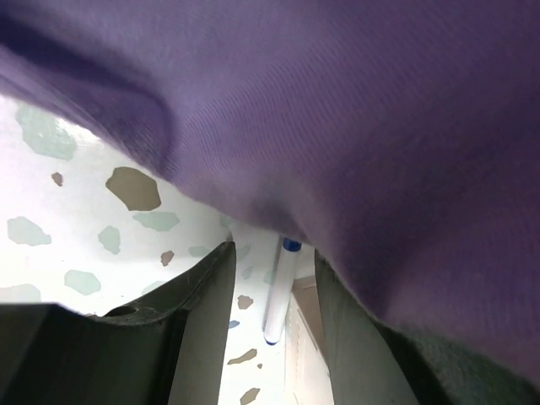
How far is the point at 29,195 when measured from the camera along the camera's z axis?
0.113m

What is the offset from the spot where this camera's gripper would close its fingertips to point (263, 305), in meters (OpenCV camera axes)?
(-0.006, 0.036, 0.033)

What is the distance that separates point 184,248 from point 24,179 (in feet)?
0.207

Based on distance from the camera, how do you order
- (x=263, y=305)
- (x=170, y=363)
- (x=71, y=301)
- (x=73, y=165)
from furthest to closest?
1. (x=263, y=305)
2. (x=71, y=301)
3. (x=73, y=165)
4. (x=170, y=363)

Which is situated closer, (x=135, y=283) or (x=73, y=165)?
(x=73, y=165)

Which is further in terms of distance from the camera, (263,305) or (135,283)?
(263,305)

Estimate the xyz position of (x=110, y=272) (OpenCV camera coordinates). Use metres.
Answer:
(-0.071, 0.028, 0.141)

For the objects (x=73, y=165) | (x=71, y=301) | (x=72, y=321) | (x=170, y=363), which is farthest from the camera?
(x=71, y=301)

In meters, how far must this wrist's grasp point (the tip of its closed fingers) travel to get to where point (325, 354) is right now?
0.052

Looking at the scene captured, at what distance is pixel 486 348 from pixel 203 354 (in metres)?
0.071

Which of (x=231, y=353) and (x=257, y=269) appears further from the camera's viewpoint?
(x=231, y=353)

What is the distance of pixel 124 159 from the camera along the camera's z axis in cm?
11.7

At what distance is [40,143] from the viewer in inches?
4.17

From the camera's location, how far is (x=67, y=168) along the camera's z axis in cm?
11.3

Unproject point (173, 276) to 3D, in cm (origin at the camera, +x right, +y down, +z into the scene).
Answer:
(-4.7, 3.2, 15.2)

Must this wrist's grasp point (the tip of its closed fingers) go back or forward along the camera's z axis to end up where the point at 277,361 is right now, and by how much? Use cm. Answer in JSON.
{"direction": "forward", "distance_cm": 6.7}

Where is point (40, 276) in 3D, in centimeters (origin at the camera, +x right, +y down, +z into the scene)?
(-9.4, 2.8, 13.1)

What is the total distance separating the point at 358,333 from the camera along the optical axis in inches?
2.79

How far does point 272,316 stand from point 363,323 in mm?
124

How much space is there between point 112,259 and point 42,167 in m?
0.046

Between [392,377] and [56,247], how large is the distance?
12.7 centimetres

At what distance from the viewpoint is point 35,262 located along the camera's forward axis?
0.127 m

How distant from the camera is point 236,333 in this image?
0.618 feet

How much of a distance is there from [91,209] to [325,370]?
117 millimetres

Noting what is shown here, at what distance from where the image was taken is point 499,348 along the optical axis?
3.2 centimetres

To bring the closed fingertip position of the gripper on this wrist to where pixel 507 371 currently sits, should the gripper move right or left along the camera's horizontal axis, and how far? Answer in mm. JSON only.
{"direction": "right", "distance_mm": 23}

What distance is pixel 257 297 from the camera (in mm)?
178
